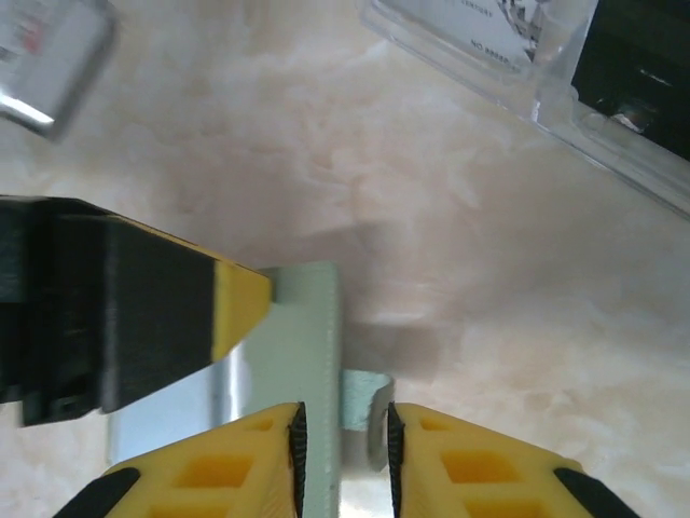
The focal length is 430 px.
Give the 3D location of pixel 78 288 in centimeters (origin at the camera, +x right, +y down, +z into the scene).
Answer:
(-7.7, 0.7, 12.1)

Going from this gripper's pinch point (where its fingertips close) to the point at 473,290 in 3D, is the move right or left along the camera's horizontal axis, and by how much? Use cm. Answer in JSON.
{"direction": "right", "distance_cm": 5.1}

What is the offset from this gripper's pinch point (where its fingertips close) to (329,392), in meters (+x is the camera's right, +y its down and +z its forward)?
(-0.006, 0.012, 0.063)

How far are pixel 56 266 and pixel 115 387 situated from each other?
0.039m

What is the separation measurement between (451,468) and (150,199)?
234mm

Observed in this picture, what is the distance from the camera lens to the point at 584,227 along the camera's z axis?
0.155 metres

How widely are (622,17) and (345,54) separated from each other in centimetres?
12.2

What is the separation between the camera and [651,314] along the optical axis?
144mm

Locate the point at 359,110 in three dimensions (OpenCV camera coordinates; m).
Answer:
(0.007, -0.071, 0.198)

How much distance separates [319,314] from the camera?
165 millimetres

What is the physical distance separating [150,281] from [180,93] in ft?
0.536

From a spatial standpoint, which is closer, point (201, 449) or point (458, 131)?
point (201, 449)

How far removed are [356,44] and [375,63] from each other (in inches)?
0.61

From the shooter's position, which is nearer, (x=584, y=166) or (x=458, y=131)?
(x=584, y=166)

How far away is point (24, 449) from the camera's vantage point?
0.271 m

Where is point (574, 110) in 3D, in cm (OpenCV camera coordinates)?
(8.6, -5.8, 15.8)

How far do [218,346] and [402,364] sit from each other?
0.076m

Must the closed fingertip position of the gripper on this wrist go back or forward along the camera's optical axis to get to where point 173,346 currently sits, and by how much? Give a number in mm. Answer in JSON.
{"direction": "forward", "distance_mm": 41}

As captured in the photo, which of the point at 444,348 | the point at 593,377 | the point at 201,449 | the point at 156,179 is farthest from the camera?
the point at 156,179

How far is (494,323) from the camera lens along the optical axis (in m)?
0.164

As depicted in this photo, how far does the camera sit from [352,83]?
20.1cm

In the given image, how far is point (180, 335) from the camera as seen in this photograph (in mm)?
135

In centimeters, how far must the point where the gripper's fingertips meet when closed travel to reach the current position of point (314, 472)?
7.2

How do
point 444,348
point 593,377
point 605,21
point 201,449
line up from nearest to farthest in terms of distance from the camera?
point 201,449, point 605,21, point 593,377, point 444,348

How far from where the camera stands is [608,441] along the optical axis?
146 mm

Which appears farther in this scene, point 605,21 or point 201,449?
point 605,21

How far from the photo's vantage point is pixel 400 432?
0.255 feet
